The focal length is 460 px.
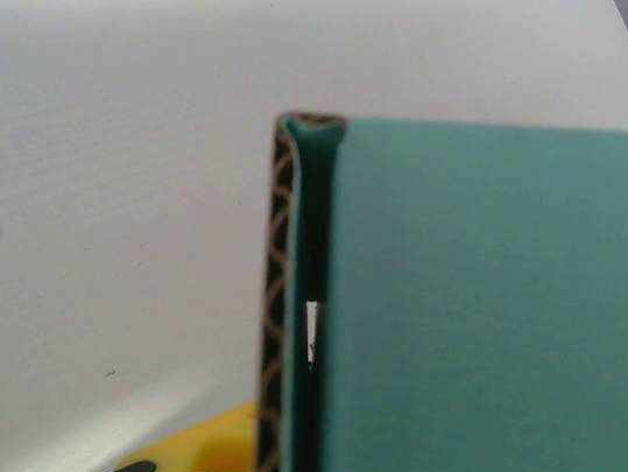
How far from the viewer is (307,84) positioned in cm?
21.8

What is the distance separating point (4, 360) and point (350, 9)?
228mm

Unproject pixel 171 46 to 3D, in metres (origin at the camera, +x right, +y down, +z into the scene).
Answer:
(-0.057, -0.076, 0.182)

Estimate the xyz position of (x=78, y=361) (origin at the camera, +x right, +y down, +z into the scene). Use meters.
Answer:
(-0.071, 0.038, 0.137)

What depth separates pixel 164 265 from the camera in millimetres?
159

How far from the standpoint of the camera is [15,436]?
0.405 ft

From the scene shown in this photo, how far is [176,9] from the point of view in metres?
0.188

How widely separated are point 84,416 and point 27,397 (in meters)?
0.016

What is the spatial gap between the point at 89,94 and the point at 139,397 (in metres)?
0.104

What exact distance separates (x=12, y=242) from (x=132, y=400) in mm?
60

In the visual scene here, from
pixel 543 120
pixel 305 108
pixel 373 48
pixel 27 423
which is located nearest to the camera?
pixel 27 423

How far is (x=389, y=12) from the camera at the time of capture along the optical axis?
27.0 centimetres

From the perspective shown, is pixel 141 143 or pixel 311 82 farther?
pixel 311 82

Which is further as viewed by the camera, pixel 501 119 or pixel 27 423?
pixel 501 119

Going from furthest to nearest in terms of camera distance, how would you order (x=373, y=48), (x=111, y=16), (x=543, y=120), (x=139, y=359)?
(x=543, y=120) → (x=373, y=48) → (x=111, y=16) → (x=139, y=359)

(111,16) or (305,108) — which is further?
(305,108)

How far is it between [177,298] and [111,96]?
3.01 inches

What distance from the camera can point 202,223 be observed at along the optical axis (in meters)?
0.171

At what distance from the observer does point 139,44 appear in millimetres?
175

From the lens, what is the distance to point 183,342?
0.510 ft

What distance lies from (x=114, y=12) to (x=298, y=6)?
9.3cm

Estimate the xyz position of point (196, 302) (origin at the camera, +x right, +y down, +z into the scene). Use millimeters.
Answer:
(-42, 24, 162)

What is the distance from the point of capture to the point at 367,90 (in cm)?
24.2
